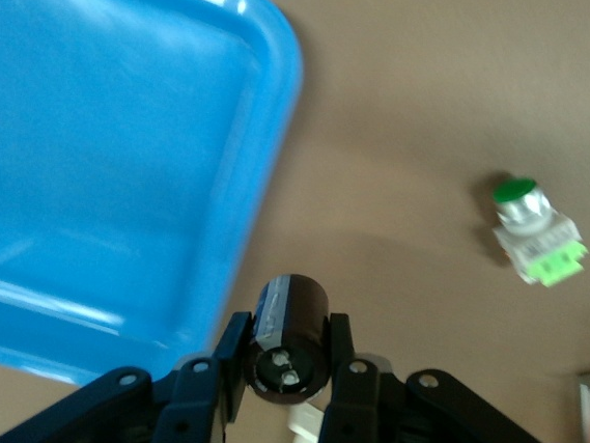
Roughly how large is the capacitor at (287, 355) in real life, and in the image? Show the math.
True size ≈ 4.7 cm
Endpoints: (287, 275), (287, 404)
Size in the image = 404 - 275 = 129 px
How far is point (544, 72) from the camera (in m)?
0.23
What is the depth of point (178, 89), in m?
0.23
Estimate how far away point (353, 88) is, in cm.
22.9
